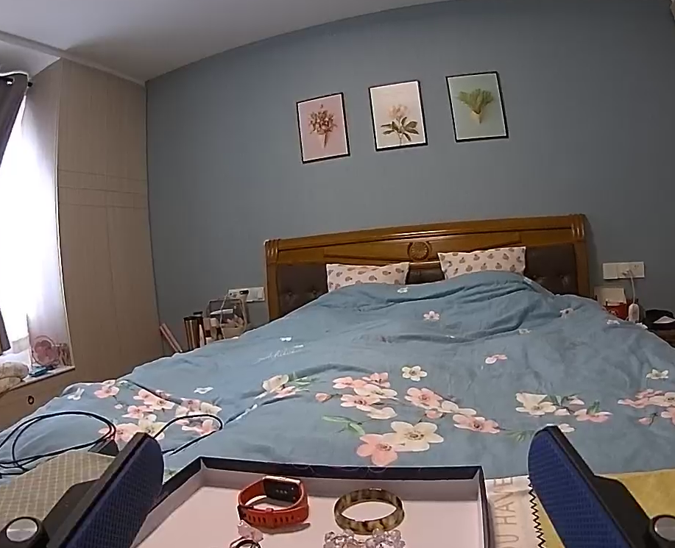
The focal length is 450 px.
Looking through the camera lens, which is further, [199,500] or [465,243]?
[465,243]

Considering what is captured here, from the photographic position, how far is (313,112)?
2636mm

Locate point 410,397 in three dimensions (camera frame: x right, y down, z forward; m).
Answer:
(0.151, 0.254, 0.901)

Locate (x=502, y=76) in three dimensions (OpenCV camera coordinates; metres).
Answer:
(0.922, -1.134, 2.275)

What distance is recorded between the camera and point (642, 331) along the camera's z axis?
3.957ft

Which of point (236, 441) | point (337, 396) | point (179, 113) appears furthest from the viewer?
point (179, 113)

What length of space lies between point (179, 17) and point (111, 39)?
470 mm

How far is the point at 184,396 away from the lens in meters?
1.155

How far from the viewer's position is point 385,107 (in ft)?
8.188

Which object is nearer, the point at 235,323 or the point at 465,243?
the point at 465,243

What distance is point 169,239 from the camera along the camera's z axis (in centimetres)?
300.9

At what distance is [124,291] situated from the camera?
2.758 m

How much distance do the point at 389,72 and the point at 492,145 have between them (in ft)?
2.433

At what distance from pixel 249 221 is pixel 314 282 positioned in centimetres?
62.5

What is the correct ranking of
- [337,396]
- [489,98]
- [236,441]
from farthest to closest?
1. [489,98]
2. [337,396]
3. [236,441]

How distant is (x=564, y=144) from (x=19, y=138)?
330.9 cm

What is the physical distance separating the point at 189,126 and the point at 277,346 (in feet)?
6.764

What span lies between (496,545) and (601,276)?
2287 millimetres

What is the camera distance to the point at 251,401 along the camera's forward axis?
1003 mm

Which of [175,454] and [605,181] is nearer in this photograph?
[175,454]

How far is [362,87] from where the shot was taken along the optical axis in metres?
2.536

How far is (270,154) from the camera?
2737 millimetres

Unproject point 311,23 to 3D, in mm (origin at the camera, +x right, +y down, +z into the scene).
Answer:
(-168, -1616, 2594)
